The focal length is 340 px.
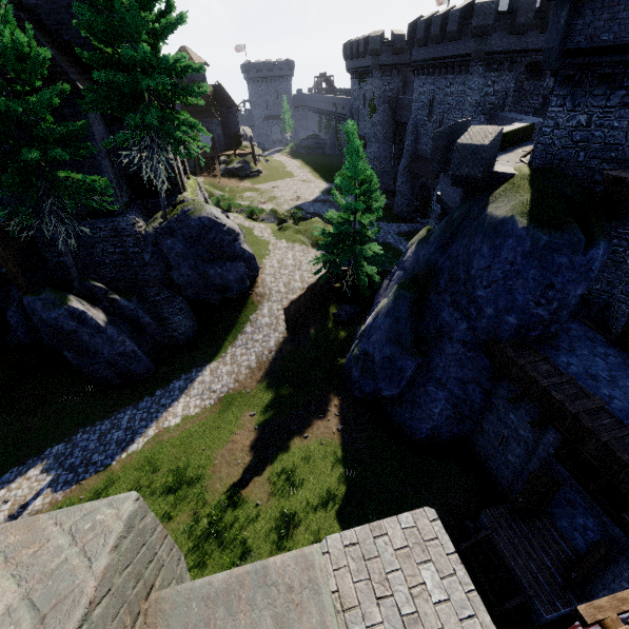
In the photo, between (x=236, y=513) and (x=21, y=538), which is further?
(x=236, y=513)

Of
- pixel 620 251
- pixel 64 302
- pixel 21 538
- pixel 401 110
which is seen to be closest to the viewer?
pixel 21 538

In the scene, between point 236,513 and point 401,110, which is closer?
point 236,513

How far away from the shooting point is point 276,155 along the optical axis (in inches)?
2955

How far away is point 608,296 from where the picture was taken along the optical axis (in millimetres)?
13214

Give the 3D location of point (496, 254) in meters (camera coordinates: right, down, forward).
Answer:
(6.63, -2.17, 12.27)

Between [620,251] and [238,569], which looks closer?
[238,569]

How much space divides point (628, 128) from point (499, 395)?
9.71 meters

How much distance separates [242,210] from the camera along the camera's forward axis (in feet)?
119

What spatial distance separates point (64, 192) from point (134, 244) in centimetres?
405

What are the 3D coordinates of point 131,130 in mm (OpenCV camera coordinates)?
(-8421, -8450, 15800)

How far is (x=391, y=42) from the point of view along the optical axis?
40104 mm

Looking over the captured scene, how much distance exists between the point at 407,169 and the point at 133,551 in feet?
133

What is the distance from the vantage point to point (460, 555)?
1153 centimetres

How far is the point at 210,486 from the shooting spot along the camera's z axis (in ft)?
47.4

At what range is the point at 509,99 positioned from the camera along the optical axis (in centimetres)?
2730

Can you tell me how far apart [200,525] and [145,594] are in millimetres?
12938

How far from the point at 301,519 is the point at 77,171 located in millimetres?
20179

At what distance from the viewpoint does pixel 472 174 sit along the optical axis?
46.9 feet

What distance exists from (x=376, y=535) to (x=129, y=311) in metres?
20.2

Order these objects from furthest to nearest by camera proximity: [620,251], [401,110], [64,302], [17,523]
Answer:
[401,110]
[64,302]
[620,251]
[17,523]

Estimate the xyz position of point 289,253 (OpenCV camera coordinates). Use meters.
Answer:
(-2.03, -4.87, 27.24)

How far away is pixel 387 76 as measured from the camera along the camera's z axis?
42.2 metres
